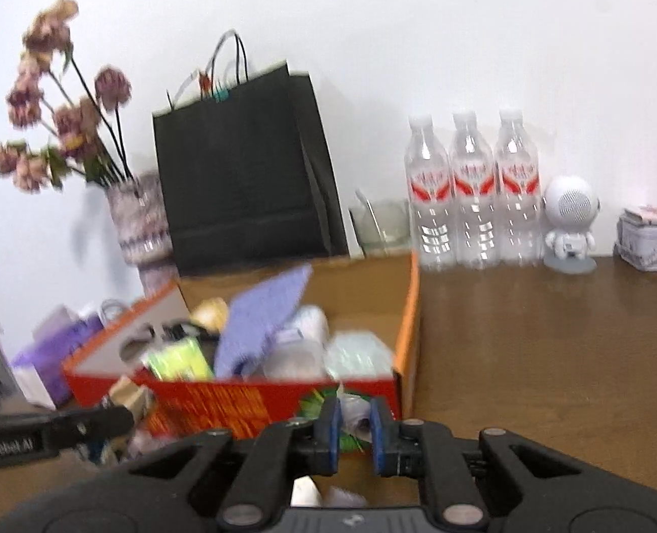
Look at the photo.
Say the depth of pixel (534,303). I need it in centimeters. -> 38.3 cm
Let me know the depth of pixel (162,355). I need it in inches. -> 12.3 in
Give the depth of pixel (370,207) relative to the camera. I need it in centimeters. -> 56.5 cm
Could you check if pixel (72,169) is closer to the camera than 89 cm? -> yep
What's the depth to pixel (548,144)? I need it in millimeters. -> 467 mm
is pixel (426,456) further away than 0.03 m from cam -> yep
